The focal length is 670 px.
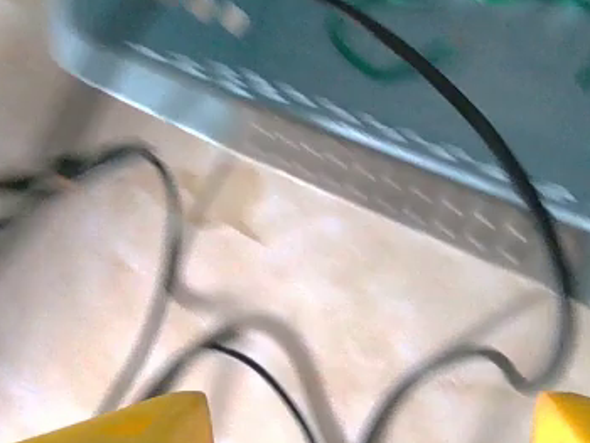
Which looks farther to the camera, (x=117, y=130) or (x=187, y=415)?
(x=117, y=130)

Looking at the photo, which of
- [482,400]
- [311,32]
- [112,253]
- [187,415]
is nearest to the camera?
[187,415]

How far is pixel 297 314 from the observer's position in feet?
0.764

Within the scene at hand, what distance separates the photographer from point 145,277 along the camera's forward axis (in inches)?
10.58

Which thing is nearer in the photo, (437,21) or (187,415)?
(187,415)

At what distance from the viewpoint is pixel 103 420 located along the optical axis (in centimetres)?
8.5

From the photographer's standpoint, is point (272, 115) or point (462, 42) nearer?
point (272, 115)

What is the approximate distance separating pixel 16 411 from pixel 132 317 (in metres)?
0.080

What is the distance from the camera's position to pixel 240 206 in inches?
9.67

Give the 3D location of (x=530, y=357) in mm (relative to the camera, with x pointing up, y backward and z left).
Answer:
(-40, -191, -69)

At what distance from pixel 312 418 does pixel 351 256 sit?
57 millimetres

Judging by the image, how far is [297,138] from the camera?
0.136 meters

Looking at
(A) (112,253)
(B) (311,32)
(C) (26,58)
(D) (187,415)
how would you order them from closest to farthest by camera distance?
(D) (187,415) < (B) (311,32) < (A) (112,253) < (C) (26,58)

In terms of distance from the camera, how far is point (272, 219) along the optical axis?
238 millimetres

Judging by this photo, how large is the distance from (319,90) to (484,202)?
0.119 meters

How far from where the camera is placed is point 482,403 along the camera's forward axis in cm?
19.9

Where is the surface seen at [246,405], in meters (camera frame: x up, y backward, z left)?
(-0.065, -0.243, 0.016)

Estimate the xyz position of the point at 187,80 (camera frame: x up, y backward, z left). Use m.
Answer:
(0.032, -0.152, 0.024)

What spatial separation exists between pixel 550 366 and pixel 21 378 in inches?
8.89

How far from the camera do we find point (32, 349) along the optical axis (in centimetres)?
30.1

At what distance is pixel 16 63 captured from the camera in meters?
0.311

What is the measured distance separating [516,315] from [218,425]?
4.64 inches

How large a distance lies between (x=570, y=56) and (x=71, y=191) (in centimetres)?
20.7
